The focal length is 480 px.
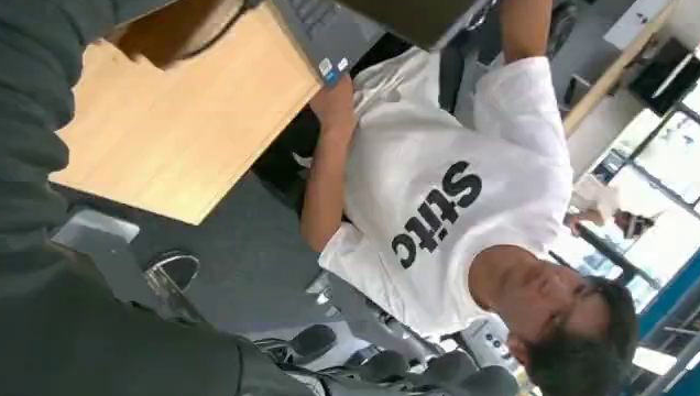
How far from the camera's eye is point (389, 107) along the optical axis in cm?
88.8

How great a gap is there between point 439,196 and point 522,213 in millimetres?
139

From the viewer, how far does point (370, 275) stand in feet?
2.768

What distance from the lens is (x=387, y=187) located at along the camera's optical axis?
0.826 meters

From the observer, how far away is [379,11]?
32.0 centimetres

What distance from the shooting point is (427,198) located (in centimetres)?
80.3

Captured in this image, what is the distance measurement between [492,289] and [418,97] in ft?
1.266

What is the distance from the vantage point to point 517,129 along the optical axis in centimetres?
80.2

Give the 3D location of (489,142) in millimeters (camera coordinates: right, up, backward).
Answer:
(242, 96, -817)

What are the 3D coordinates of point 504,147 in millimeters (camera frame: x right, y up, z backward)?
(266, 86, -805)

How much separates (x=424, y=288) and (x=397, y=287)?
0.050 metres

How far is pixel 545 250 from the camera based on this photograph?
76.9 centimetres

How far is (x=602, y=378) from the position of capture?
0.605 meters

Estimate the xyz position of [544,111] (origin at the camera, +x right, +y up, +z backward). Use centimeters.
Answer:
(33.0, 14.7, -79.3)

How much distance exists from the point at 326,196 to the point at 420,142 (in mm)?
190

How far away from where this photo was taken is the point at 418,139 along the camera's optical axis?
82.8cm
